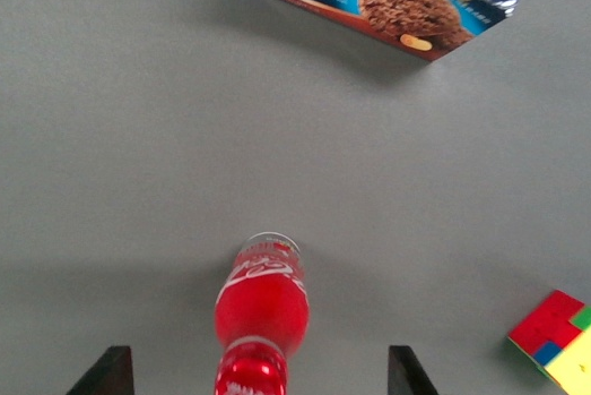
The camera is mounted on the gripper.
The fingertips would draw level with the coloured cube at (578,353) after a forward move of 13.9 cm.
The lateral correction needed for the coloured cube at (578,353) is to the right.
